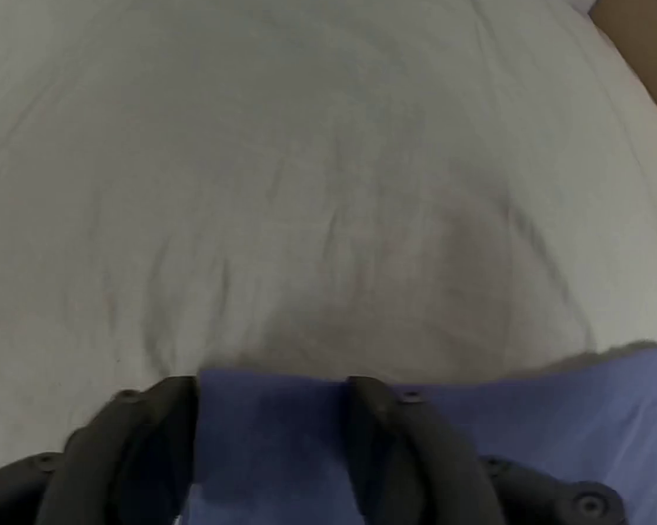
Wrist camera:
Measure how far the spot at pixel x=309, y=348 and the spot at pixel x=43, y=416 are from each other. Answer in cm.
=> 10.5cm.
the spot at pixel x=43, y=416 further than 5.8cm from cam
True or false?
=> True.
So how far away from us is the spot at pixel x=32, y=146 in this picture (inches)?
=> 4.7in.
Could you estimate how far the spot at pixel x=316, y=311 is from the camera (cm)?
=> 12.2cm.
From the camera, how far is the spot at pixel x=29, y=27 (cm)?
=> 15.0cm.
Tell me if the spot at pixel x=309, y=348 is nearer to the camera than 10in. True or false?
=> True.
